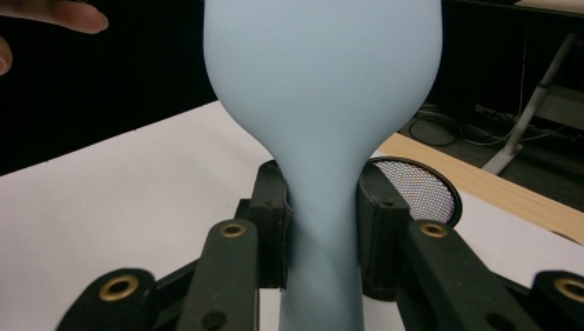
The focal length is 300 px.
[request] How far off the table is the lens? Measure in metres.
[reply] The lens's height over the table is 0.259 metres.
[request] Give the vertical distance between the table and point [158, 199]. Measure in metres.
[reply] Measured up from the table, point [158, 199] is at 0.000 metres.
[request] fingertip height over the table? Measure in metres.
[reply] The fingertips are 0.184 metres off the table.
